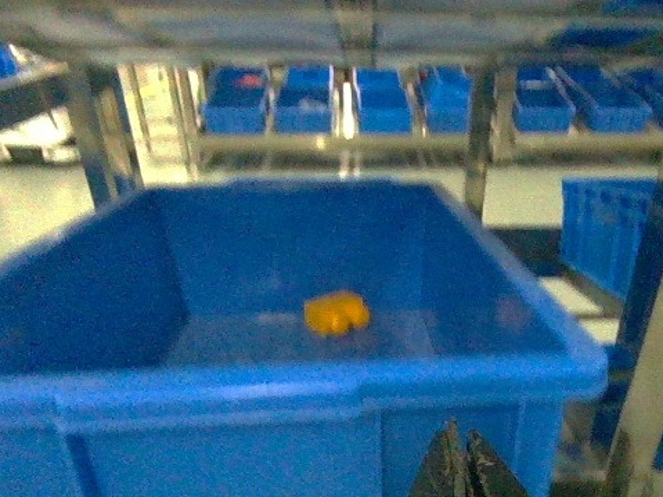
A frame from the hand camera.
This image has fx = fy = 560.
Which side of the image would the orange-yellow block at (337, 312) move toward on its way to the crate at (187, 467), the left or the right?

Left.

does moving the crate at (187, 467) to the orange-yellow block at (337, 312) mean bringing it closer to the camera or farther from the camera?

Farther.

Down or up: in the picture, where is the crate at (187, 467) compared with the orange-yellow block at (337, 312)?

Down.

